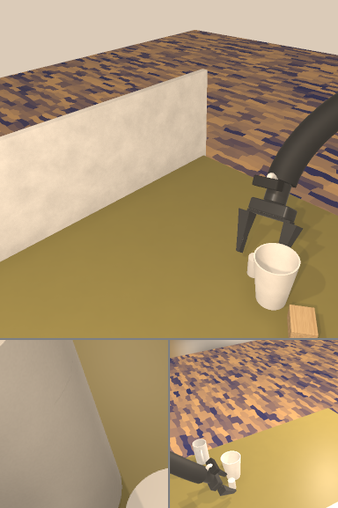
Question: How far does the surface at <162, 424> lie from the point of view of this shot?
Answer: Approximately 22.9 centimeters.

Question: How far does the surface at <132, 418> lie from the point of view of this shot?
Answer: Approximately 23.8 centimeters.

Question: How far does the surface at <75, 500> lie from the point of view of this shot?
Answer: Approximately 17.4 centimeters.

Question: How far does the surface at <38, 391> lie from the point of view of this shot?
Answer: Approximately 13.3 centimeters.

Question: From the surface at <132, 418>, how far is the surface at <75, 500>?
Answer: Around 7.6 centimeters.

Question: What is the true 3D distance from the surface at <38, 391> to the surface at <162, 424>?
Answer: approx 10.9 centimeters

